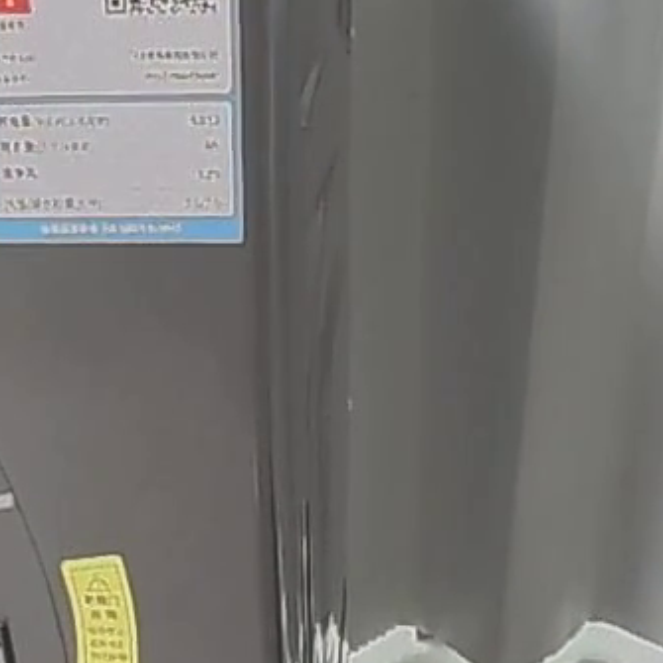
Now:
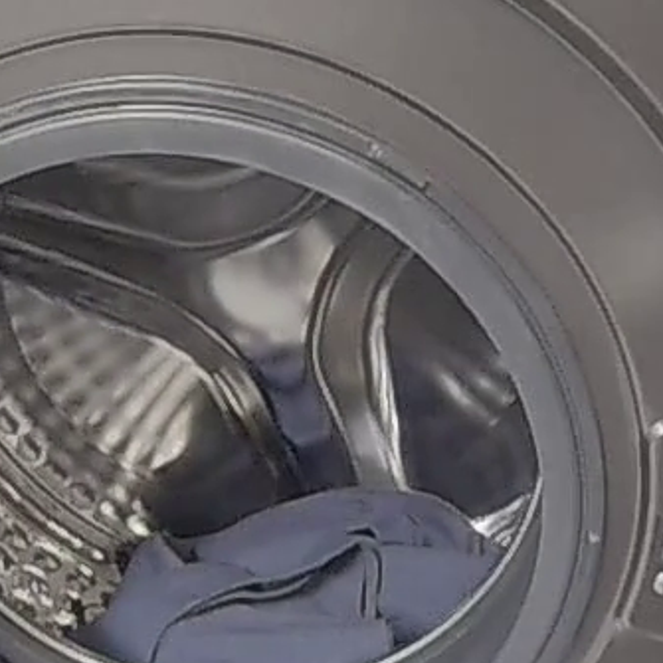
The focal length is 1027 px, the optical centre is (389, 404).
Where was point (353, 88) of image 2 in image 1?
out of view
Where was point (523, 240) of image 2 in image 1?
out of view
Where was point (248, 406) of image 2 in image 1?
out of view
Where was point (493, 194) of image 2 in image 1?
out of view
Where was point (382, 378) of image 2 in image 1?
out of view
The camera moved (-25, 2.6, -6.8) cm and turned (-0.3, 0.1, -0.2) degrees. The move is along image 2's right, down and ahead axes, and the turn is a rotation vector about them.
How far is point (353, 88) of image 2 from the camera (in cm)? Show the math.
Same point in image 1: out of view, so can't triangulate
Estimated depth ≈ 32.6 cm
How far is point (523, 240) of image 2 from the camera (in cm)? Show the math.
Same point in image 1: out of view, so can't triangulate
Estimated depth ≈ 34.6 cm
